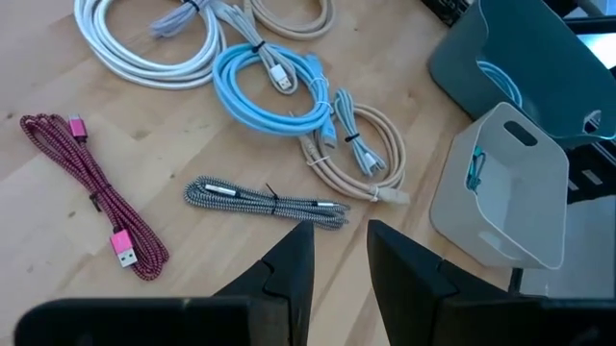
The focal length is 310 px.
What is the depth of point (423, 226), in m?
0.398
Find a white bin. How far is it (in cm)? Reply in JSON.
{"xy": [518, 230], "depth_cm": 43.0}
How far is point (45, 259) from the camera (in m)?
0.241
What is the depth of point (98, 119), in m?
0.289
